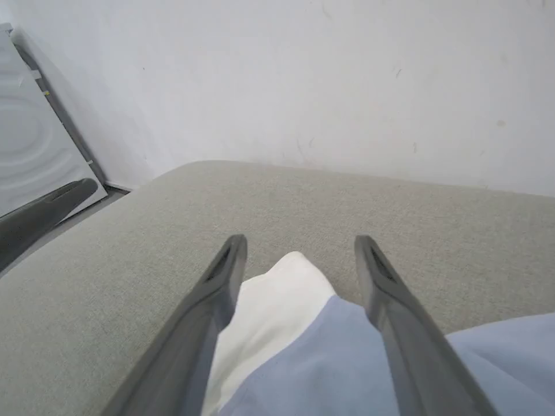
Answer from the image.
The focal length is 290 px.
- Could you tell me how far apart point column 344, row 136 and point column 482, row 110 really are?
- 24.6 cm
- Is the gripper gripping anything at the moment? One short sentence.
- No, it doesn't appear to have anything clamped between its fingers.
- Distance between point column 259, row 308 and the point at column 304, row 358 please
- 5.6 cm
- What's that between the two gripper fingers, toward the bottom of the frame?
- White and light blue fabric
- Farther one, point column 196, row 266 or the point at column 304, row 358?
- point column 196, row 266
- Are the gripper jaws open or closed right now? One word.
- Open
